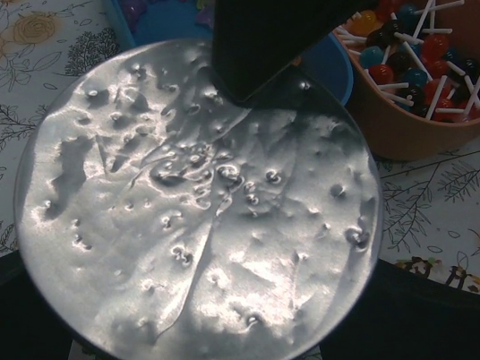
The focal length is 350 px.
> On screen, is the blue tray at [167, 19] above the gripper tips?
yes
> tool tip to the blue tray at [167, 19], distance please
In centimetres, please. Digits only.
15.5
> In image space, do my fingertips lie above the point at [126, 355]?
yes
